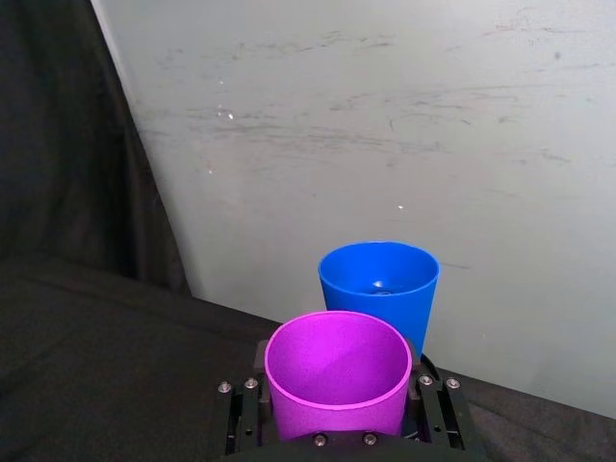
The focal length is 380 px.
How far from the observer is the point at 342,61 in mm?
548

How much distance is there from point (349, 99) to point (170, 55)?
1.229 ft

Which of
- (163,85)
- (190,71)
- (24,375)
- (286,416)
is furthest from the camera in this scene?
(163,85)

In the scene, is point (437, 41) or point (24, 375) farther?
point (437, 41)

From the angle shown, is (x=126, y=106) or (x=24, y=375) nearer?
(x=24, y=375)

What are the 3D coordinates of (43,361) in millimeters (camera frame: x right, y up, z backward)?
(-298, -147, -424)

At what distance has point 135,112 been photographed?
0.827 metres

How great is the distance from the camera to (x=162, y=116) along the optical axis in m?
0.793

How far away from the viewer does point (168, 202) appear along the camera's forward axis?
35.84 inches

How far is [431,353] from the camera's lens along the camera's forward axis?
0.706m

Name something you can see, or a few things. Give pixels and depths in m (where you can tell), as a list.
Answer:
- blue cup (378, 290)
- purple cup (336, 371): 0.163 m

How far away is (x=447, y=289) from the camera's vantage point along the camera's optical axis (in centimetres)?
62.7

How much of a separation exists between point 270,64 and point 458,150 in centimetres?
32.4

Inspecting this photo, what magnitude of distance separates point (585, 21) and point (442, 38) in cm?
14.6

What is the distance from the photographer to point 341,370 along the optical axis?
163 millimetres

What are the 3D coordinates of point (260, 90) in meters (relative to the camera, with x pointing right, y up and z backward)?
(-0.080, 0.239, -0.643)

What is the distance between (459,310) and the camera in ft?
2.077

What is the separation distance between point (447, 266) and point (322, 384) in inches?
19.50
